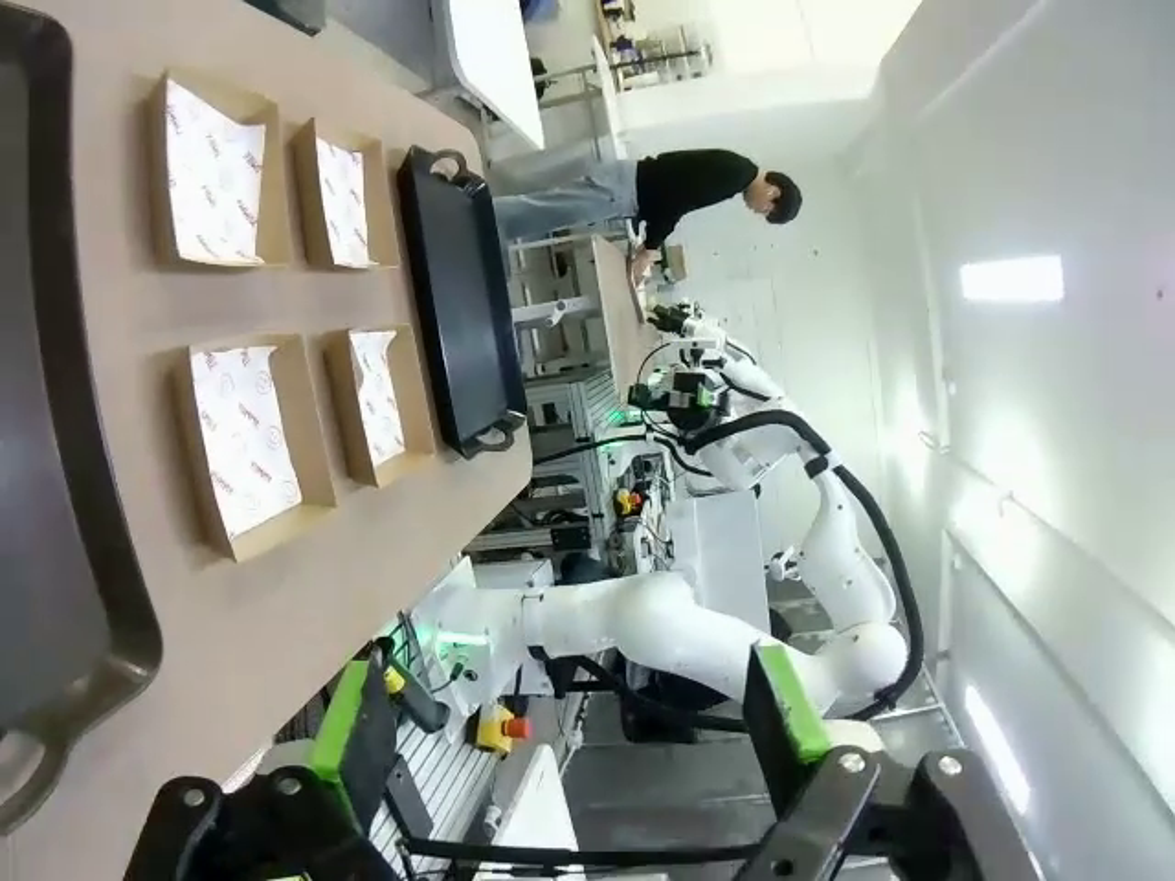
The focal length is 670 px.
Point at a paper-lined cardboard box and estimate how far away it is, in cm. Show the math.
Position in the image: (393, 432)
Edge pixels: (367, 328), (394, 478)
Size in pixels = sqrt((394 - 367)**2 + (478 - 328)**2) = 152 px
Actual size ~ 14.9 cm
Depth = focal length * actual size / size in pixels = 670 * 14.9 / 152 = 65.7 cm
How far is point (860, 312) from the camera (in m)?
4.551
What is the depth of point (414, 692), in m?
0.828
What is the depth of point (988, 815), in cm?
7.1
